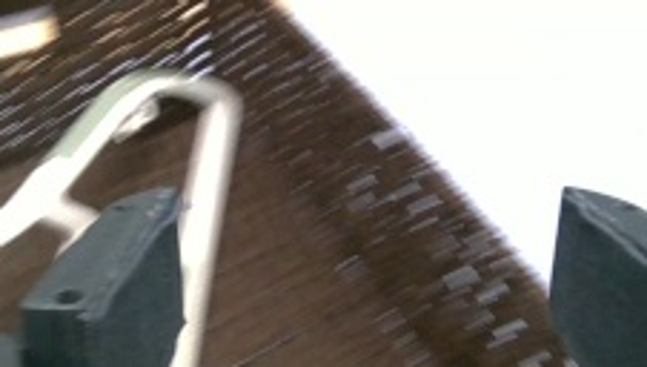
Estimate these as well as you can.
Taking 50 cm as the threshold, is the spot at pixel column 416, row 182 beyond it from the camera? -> no
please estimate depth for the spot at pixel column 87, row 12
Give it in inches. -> 13.1 in
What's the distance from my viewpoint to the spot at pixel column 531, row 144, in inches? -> 16.3 in
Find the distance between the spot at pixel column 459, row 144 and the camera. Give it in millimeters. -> 408 mm
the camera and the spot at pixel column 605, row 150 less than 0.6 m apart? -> yes
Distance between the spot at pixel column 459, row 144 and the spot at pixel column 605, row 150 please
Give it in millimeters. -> 97 mm
